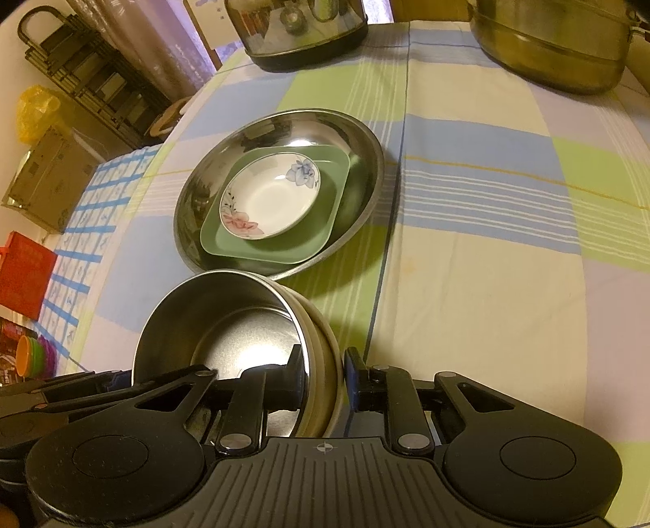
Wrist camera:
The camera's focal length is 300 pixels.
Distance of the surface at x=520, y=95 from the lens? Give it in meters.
0.266 m
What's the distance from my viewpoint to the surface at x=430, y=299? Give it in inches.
8.4 in
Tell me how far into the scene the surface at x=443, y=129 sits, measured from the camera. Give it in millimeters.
275 mm
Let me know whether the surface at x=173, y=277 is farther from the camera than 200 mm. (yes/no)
yes
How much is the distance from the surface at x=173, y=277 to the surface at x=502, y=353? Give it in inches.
12.3 in
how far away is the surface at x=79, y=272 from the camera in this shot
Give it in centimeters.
86.1 cm
